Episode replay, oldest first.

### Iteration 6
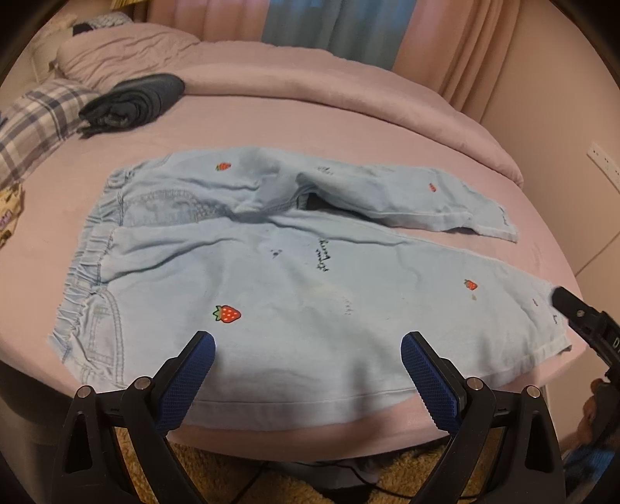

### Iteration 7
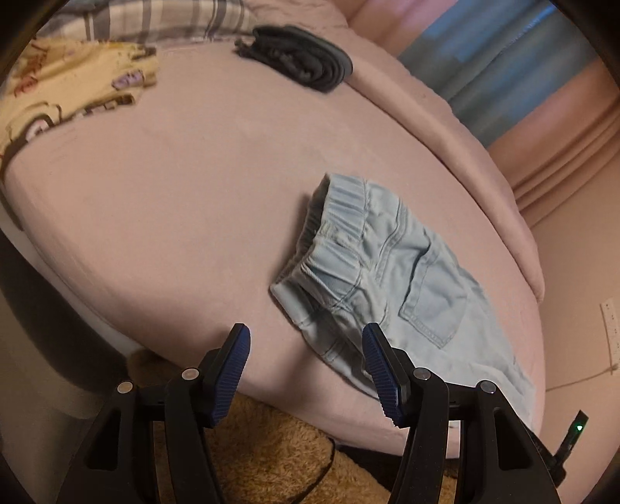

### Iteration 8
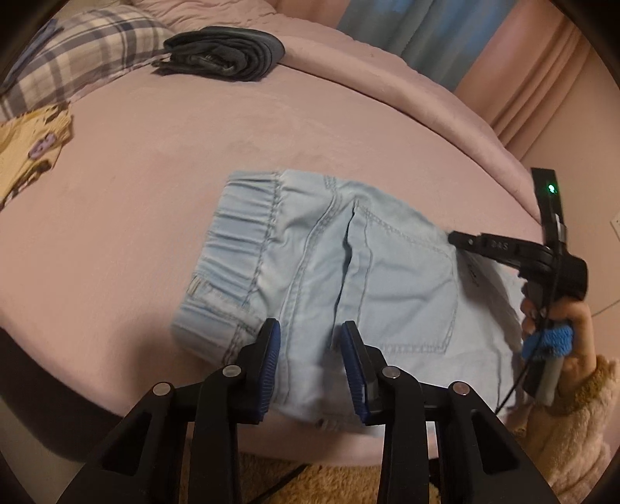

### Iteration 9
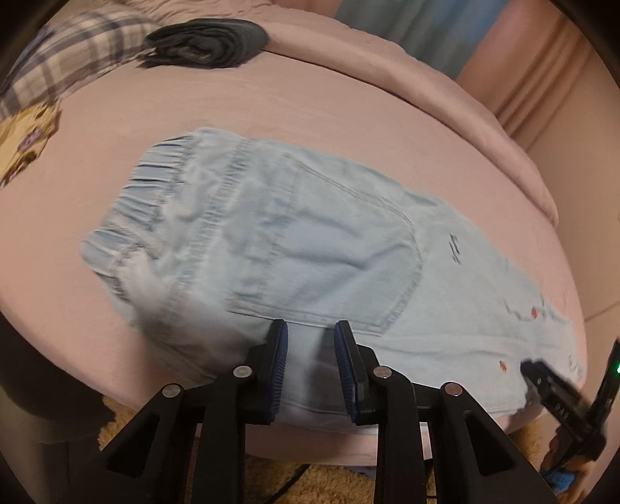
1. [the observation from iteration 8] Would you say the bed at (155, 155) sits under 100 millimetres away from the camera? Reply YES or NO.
NO.
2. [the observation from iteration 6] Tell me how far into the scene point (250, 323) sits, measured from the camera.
159 millimetres.
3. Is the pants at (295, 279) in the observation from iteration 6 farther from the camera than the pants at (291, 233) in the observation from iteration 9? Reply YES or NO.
YES.
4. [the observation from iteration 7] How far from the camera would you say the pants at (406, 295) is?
168 millimetres.
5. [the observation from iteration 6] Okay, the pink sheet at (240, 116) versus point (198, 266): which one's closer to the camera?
Point (198, 266).
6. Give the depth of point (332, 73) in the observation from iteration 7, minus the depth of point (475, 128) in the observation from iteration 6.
-309 millimetres.
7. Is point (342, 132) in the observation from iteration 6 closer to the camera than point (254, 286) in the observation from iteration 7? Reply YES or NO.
NO.
